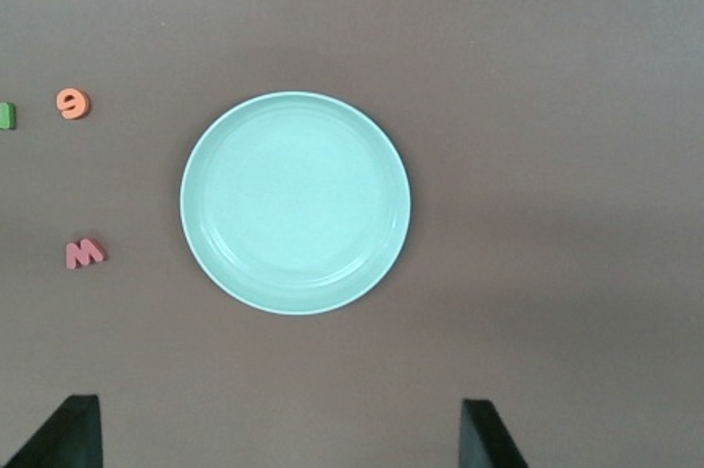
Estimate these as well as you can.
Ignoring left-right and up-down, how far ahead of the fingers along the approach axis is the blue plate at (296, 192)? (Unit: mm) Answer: 386 mm from the fingertips.
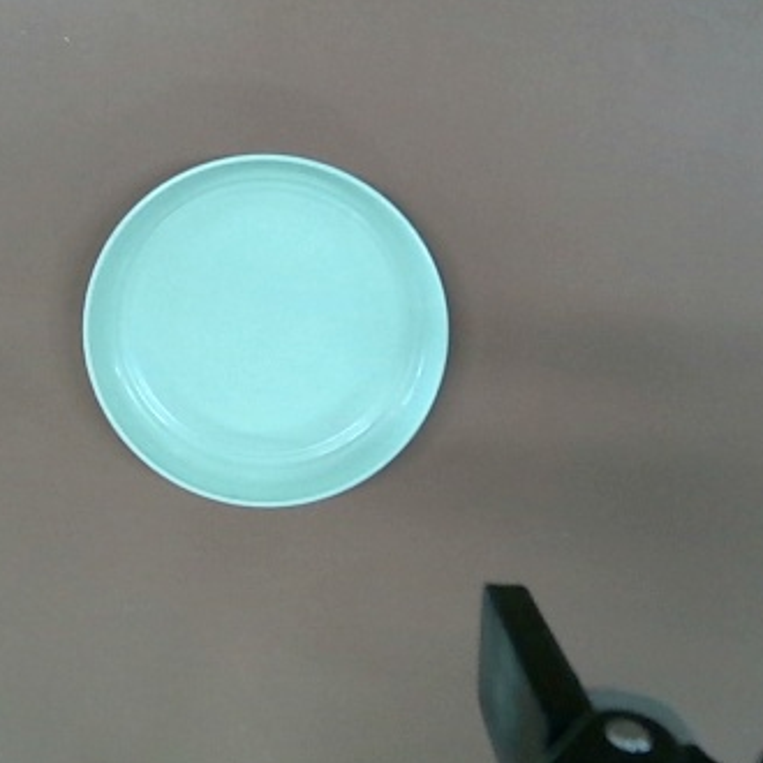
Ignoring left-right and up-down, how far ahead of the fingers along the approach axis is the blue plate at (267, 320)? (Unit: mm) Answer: 343 mm from the fingertips.
